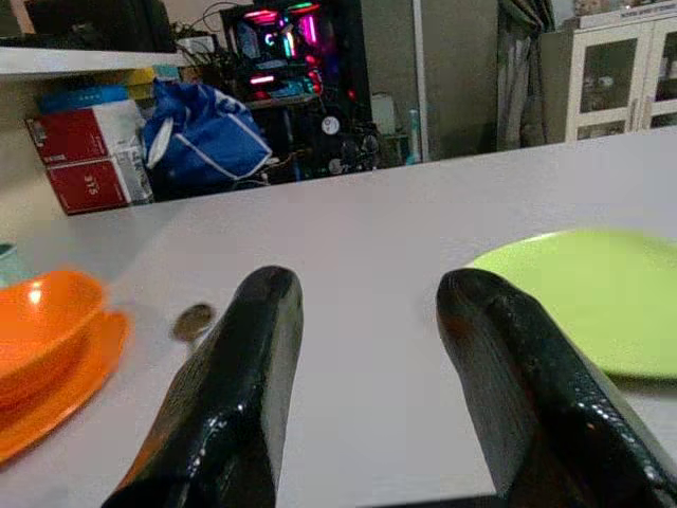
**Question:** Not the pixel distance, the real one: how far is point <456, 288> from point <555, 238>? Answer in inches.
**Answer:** approximately 16.5 inches

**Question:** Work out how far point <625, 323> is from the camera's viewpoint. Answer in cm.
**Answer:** approximately 32.5 centimetres

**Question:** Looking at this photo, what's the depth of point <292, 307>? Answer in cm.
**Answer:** approximately 8.9 centimetres

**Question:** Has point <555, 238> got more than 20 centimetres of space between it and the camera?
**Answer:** yes

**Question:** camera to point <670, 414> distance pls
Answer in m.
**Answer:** approximately 0.249 metres

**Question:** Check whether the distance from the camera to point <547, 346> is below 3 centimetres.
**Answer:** no

